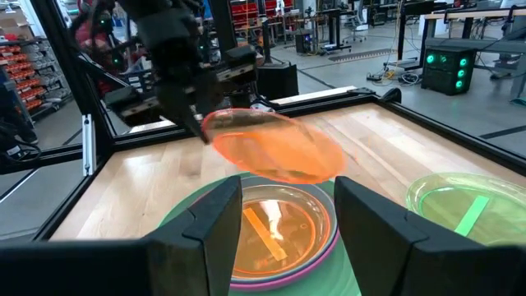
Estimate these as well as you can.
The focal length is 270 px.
whats the distance to the small orange plate at (275,234) from the gripper fingers
Use a full sentence. The distance from the fingertips to the small orange plate at (275,234) is 220 mm.
